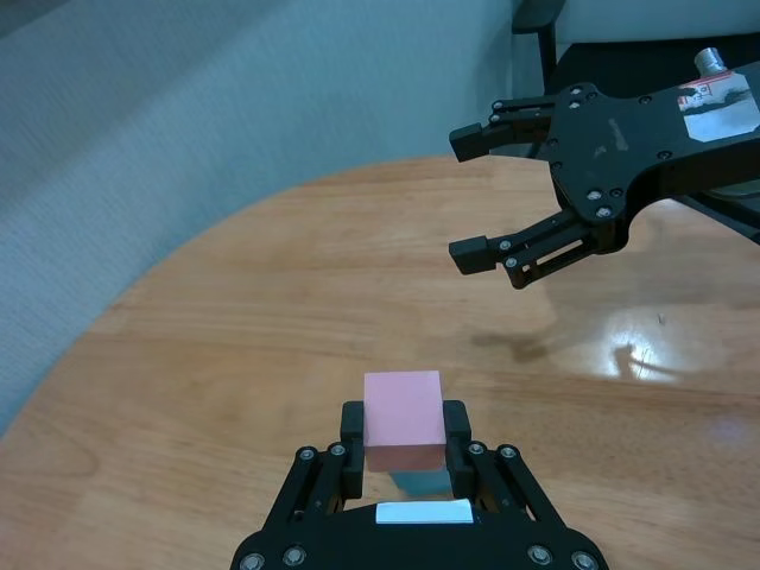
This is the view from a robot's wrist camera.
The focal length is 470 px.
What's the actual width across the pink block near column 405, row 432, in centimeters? 2.9 centimeters.
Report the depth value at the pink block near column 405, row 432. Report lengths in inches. 6.7 inches.
